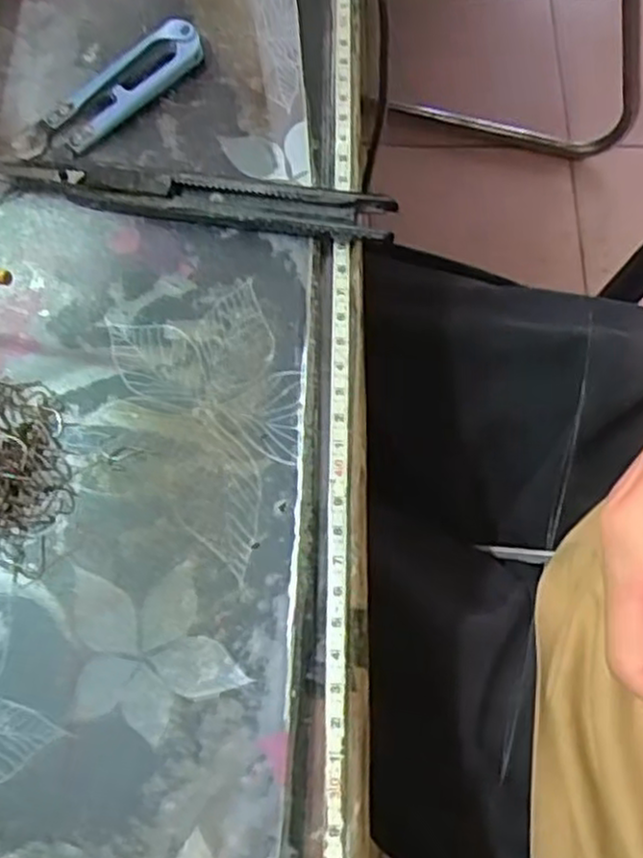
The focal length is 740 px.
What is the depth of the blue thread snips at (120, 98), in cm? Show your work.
Endpoints: (26, 161), (197, 30)
Actual size: about 8.4 cm
Size in the image = sqrt((197 - 26)^2 + (161 - 30)^2) = 215 px
Distance from the camera = focal length * actual size / size in the image = 740 * 8.4 / 215 = 28.9 cm
